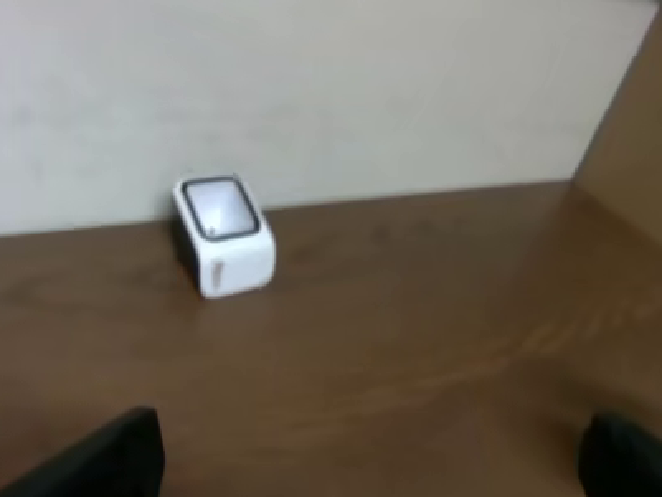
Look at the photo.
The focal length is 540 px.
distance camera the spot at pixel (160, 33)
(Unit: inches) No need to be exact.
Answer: approx. 21 inches
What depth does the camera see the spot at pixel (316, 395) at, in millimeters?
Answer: approx. 527 millimeters
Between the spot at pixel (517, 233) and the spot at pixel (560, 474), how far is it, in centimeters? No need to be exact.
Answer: approx. 43 centimeters
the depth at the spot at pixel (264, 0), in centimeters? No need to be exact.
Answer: approx. 56 centimeters
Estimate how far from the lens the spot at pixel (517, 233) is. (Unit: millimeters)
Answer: approx. 851 millimeters
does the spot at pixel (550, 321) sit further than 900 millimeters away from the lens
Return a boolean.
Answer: false
